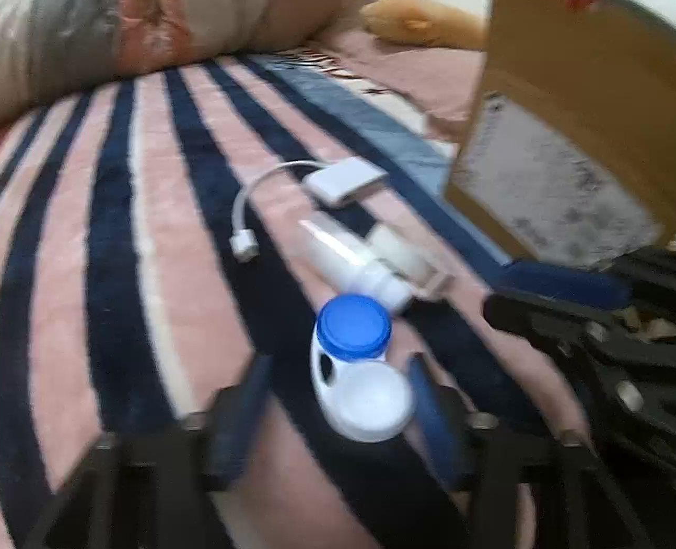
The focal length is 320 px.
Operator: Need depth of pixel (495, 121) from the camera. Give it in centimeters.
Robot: 16.1 centimeters
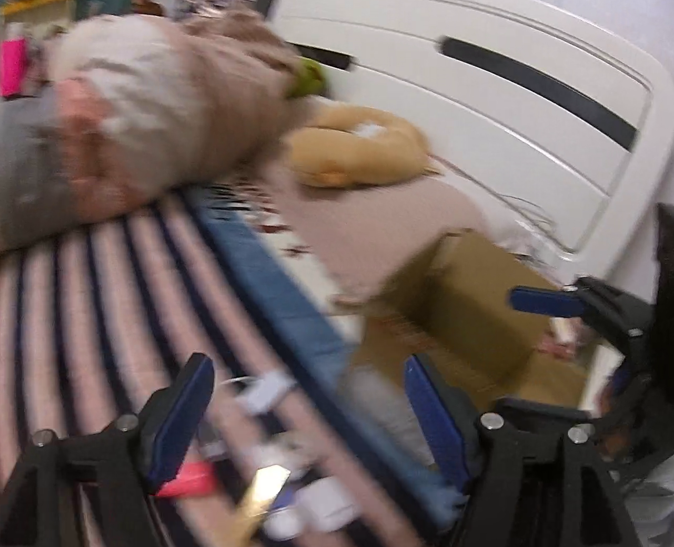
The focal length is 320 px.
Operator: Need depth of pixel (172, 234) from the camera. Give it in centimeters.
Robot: 49.4 centimeters
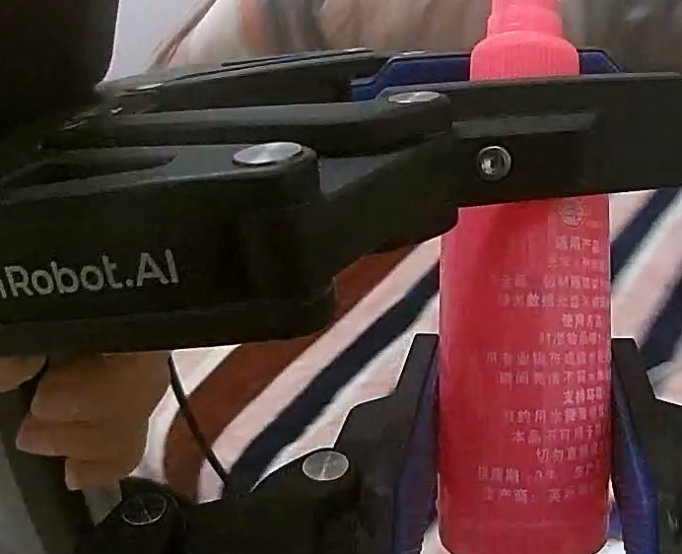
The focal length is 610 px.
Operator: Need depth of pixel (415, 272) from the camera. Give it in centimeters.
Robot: 54.5 centimeters
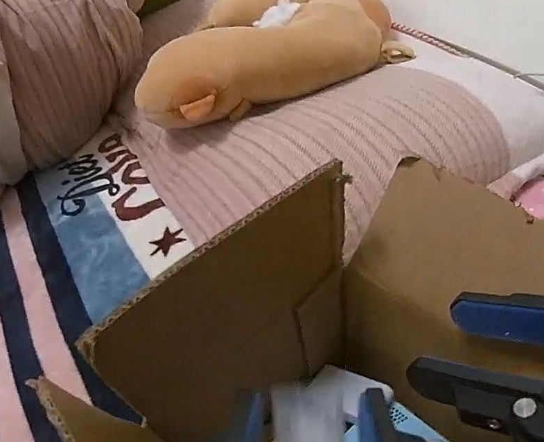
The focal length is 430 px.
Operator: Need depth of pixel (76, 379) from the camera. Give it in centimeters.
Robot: 30.9 centimeters
